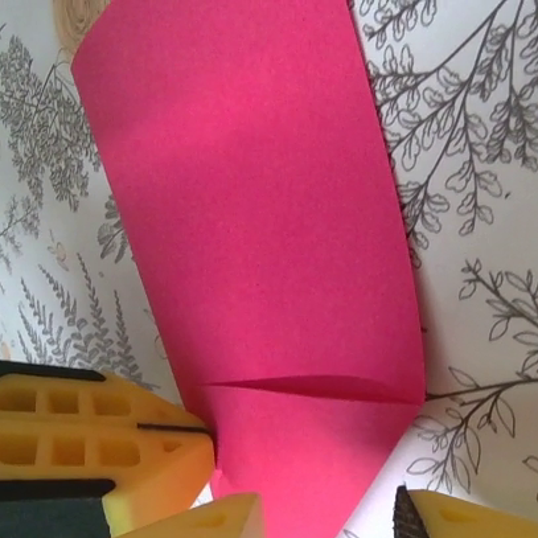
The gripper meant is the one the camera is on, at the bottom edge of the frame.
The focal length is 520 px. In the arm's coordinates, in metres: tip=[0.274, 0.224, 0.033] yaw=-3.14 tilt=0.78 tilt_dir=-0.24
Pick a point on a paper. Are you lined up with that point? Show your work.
Paper: at (247, 165)
Spot straight below the gripper: (401, 466)
Offset right in the picture ~ -0.042 m
Offset up in the picture ~ 0.061 m
Picture right, in the arm's axes = (cos(yaw), sin(yaw)) = (cos(-3.14), sin(-3.14)) = (-1.000, -0.002)
Picture up, in the arm's axes = (-sin(yaw), cos(yaw)) = (0.002, -1.000)
Move = offset right * picture right + offset up * picture up = -0.042 * (-1.000, -0.002) + 0.061 * (0.002, -1.000) = (0.042, -0.061) m
New position = tip + move = (0.274, 0.224) + (0.042, -0.061) = (0.316, 0.163) m
Length of the move = sqrt(0.042**2 + (-0.061)**2) = 0.074 m
Lined up (within 0.02 m)? 0.074 >= 0.02, so no
